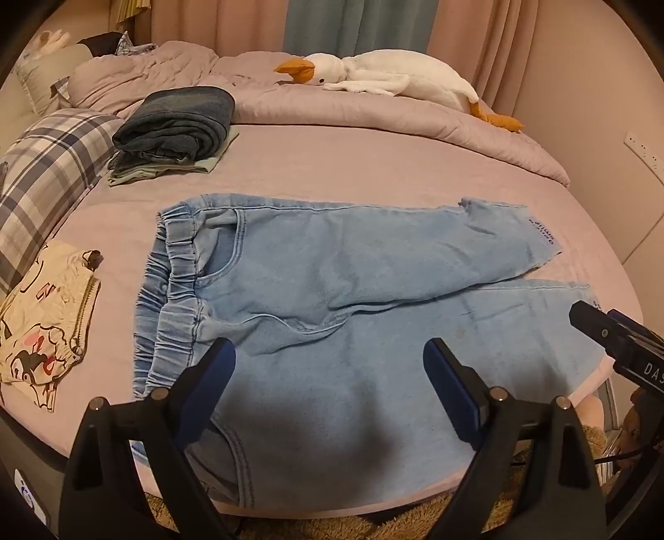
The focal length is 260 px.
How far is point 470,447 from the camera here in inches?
6.27

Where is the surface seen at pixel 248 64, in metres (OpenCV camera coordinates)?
(-0.339, -0.841, 0.737)

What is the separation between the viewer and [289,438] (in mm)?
158

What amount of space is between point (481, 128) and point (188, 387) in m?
0.870

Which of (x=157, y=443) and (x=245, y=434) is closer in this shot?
(x=157, y=443)

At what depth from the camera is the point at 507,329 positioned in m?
0.241

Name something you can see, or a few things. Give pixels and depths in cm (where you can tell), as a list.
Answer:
- cream printed garment (46, 320)
- plush goose (394, 77): 60.2 cm
- bunched duvet (374, 104): 53.3 cm
- plaid pillow (46, 175)

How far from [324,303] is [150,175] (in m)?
0.403

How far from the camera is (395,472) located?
0.482 feet

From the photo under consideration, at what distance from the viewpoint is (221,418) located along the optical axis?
158 millimetres

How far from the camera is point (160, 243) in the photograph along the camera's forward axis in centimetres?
19.1

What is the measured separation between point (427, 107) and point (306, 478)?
0.816 meters

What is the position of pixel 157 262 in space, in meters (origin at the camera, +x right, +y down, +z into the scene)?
(-0.154, -0.008, 0.187)

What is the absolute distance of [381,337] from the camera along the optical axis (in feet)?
0.731

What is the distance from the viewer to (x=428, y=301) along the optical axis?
25.3 centimetres

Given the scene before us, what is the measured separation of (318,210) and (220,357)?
243 millimetres

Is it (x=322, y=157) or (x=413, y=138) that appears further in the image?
(x=413, y=138)
